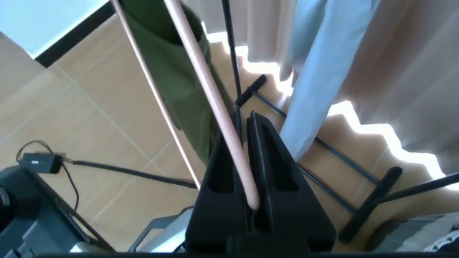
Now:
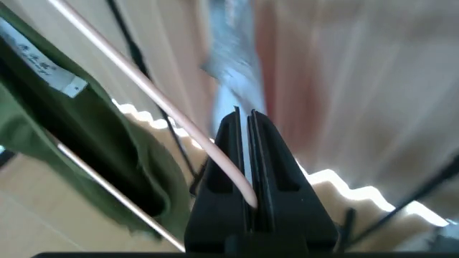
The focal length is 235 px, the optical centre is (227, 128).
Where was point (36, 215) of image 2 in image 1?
[91, 100]
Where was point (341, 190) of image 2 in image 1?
[391, 148]
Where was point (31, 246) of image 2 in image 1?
[86, 126]
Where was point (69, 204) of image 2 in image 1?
[119, 98]
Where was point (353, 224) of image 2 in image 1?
[396, 182]
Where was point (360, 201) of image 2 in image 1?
[410, 164]
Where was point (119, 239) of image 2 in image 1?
[159, 138]
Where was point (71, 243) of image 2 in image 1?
[118, 131]
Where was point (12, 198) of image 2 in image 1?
[73, 82]
